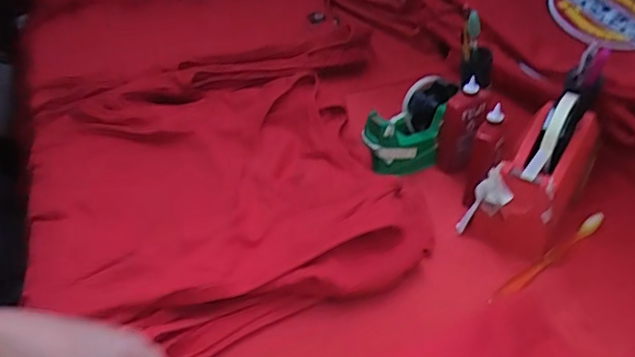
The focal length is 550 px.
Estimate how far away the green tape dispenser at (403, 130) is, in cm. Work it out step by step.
Endpoints: (418, 79), (418, 171)
Physical size ≈ 11.5 cm
Size in pixels = 171 - 79 = 92 px
Depth = focal length * physical size / size in pixels = 550 * 11.5 / 92 = 68.8 cm
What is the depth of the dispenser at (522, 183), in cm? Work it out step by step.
Endpoints: (570, 91), (514, 253)
Physical size ≈ 18.5 cm
Size in pixels = sqrt((570 - 514)^2 + (253 - 91)^2) = 171 px
Depth = focal length * physical size / size in pixels = 550 * 18.5 / 171 = 59.5 cm
